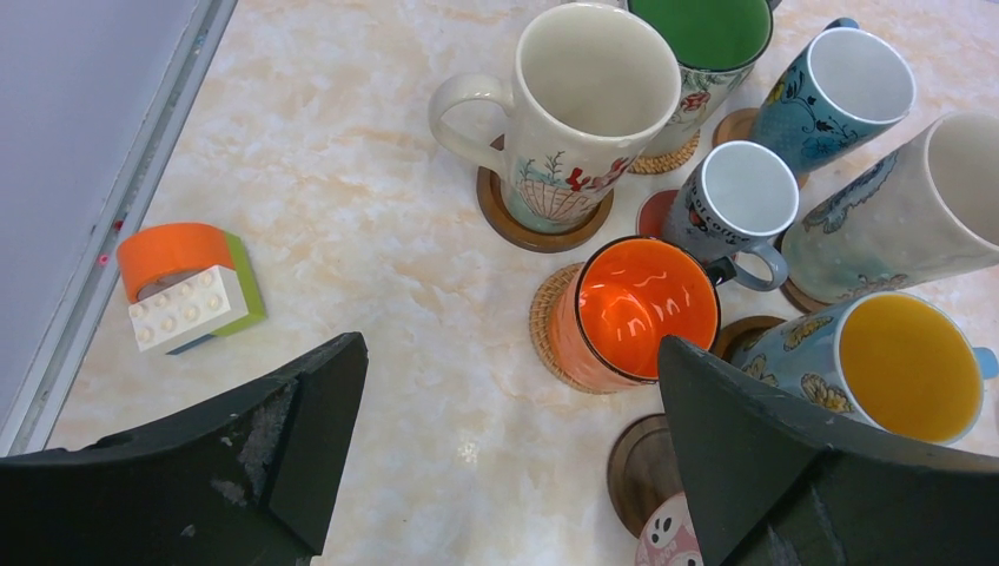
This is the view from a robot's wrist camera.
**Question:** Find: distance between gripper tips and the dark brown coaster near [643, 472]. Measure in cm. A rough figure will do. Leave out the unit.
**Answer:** 25

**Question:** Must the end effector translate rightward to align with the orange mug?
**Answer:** yes

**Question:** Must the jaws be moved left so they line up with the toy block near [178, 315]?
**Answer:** yes

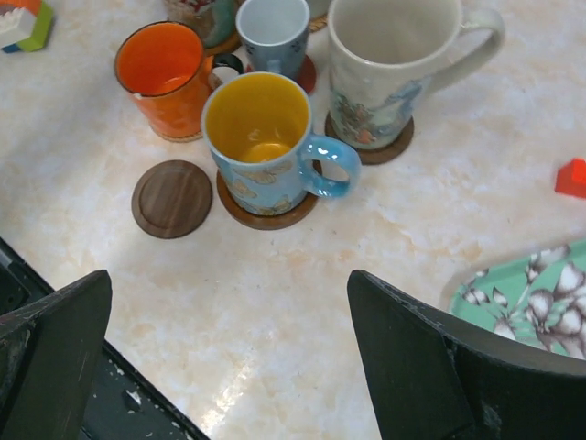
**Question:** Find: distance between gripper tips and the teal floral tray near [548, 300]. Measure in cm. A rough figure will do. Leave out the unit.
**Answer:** 33

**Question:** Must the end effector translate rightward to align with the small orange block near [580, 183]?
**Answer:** yes

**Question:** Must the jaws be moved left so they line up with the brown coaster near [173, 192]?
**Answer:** yes

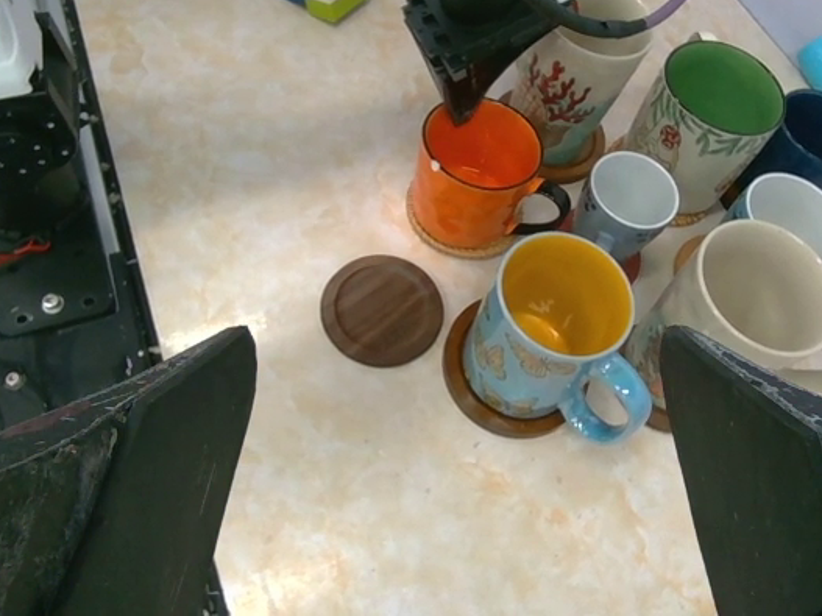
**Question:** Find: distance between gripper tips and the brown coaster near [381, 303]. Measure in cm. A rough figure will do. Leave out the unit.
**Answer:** 36

